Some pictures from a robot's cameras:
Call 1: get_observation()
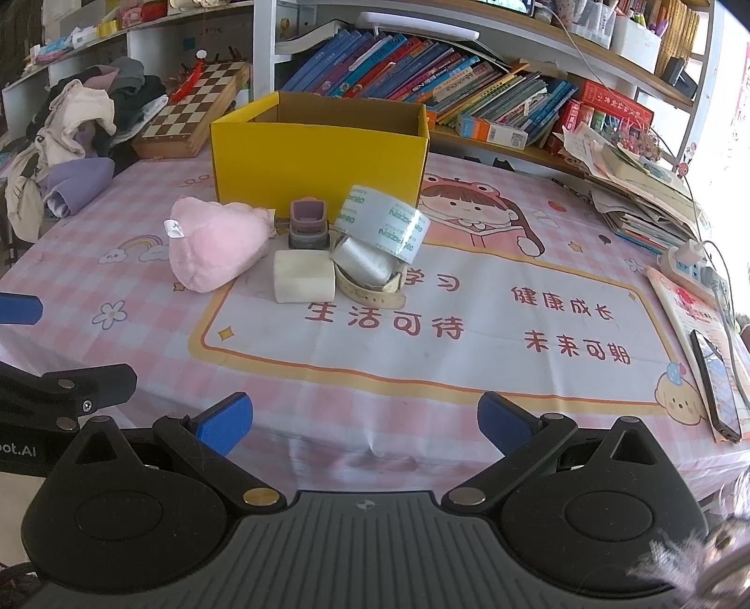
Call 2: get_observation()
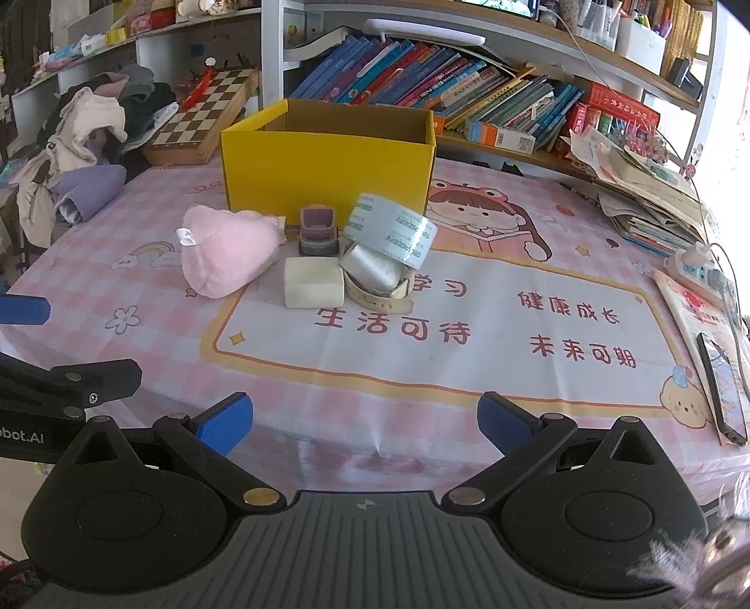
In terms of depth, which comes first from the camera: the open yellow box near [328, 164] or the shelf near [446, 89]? open yellow box
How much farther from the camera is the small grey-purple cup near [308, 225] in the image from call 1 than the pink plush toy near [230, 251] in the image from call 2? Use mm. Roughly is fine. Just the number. 57
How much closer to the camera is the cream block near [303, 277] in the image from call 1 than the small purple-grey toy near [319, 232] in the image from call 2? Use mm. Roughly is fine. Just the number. 55
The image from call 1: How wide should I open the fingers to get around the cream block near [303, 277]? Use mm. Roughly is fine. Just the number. 52
